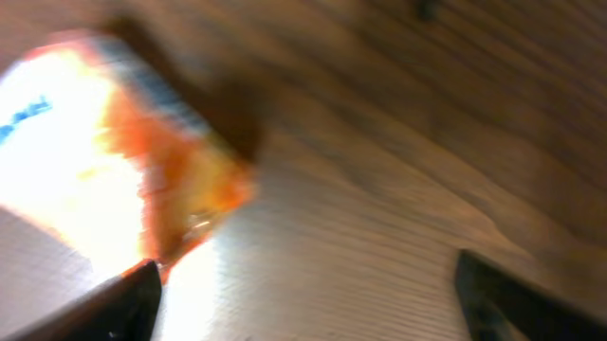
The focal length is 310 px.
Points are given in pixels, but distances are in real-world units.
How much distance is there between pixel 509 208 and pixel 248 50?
0.473 feet

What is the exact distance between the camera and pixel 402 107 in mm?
130

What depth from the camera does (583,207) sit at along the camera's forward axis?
159 mm

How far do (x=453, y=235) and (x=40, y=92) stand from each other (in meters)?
0.170

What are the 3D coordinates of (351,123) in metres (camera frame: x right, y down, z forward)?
(0.021, -0.019, 0.128)

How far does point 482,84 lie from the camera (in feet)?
0.435

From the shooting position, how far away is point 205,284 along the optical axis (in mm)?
137

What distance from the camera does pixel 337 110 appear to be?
0.413 ft

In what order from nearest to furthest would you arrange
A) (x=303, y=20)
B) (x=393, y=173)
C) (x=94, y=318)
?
(x=94, y=318) → (x=303, y=20) → (x=393, y=173)

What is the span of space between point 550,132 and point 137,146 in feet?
0.577

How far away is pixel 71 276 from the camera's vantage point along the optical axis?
127mm

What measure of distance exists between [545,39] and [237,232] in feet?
0.516

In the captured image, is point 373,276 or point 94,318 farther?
point 373,276

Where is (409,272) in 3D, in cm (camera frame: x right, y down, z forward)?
(5.4, 5.1, 15.2)

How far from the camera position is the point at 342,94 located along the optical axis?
0.125m

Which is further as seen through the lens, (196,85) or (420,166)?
(420,166)

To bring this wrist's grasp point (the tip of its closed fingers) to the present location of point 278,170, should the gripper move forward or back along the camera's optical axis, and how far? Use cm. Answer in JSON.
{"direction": "forward", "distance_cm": 3.4}

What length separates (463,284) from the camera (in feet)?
0.298

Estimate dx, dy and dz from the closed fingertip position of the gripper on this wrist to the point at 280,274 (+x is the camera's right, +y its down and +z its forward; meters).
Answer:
(-0.009, 0.014, 0.047)

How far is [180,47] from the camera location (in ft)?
0.365

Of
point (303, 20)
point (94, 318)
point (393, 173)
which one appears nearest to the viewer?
point (94, 318)

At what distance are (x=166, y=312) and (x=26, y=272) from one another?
5.7cm

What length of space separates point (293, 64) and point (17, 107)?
0.282 ft

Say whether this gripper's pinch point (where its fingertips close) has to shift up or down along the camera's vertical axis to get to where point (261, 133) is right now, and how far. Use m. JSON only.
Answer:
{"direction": "up", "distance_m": 0.049}

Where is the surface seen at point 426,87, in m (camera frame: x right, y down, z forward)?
(0.053, -0.034, 0.129)

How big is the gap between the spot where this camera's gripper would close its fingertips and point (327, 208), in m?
0.047
